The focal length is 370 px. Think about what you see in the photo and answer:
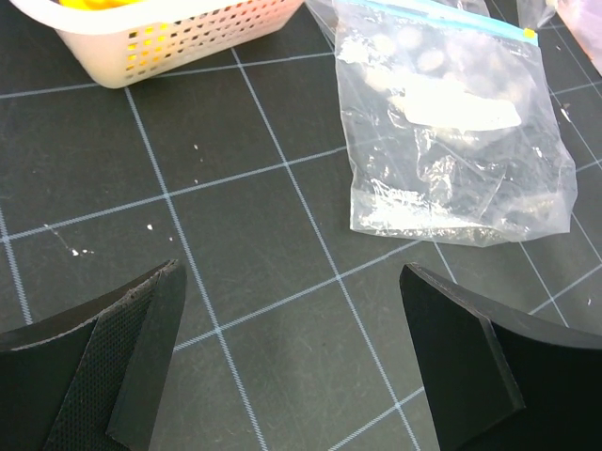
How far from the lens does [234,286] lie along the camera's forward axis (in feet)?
0.898

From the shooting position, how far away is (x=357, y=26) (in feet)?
1.300

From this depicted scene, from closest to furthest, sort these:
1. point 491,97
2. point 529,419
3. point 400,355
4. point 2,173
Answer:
point 529,419 → point 2,173 → point 400,355 → point 491,97

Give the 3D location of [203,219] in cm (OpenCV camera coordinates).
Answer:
(-7.5, -0.6, 28.3)

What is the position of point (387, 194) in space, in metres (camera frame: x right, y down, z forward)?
(0.075, -0.029, 0.326)

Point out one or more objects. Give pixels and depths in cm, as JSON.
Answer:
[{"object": "zip-top bag", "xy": [451, 141], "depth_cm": 36.2}]

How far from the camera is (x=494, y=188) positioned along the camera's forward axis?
35.9 centimetres

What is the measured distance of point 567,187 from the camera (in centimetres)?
38.1

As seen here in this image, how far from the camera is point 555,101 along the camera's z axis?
1.633ft

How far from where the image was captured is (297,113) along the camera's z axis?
348mm

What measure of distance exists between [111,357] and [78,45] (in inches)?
8.90

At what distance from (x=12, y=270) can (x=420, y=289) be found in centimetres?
24.7

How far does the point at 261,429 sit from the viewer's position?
24.7 cm

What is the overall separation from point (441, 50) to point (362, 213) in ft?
0.769

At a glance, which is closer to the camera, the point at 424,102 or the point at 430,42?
the point at 424,102

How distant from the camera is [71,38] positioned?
228 millimetres

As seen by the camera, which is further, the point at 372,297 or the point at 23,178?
the point at 372,297

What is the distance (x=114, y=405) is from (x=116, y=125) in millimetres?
250
